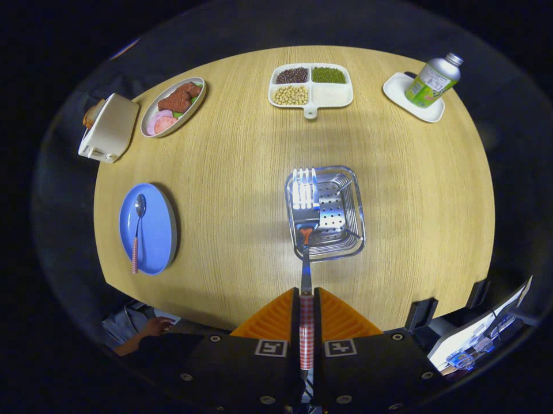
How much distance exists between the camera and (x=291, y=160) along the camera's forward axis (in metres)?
0.28

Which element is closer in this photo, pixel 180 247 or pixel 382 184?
pixel 382 184

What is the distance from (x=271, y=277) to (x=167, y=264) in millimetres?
199

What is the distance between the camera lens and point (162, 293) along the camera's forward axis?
33.0 cm

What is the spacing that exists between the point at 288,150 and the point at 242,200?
11.6cm

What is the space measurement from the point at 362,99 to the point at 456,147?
0.21 meters

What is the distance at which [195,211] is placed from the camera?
0.32 meters

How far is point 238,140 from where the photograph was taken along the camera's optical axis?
0.31m

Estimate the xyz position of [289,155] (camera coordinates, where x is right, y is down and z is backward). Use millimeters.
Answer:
(18, -93, -285)

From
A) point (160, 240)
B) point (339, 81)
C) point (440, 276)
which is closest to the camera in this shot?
point (440, 276)

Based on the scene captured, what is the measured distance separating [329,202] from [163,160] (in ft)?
1.16

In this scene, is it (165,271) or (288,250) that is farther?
(165,271)

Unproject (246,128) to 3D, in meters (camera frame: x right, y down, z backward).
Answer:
(-0.058, -0.159, -0.306)

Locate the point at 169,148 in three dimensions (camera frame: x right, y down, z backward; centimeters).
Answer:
(-23.9, -14.7, -34.8)

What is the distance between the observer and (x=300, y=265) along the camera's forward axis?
0.28 meters

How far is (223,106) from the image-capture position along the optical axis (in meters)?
0.32

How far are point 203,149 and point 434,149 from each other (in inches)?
16.46

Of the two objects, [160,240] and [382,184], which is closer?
[382,184]

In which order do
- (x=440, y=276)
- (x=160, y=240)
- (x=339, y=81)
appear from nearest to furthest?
1. (x=440, y=276)
2. (x=339, y=81)
3. (x=160, y=240)

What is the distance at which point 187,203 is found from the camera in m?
0.32

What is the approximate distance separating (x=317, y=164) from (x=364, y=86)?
22.2 cm

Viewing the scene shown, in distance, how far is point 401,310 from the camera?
0.730ft

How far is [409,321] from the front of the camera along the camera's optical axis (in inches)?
8.22
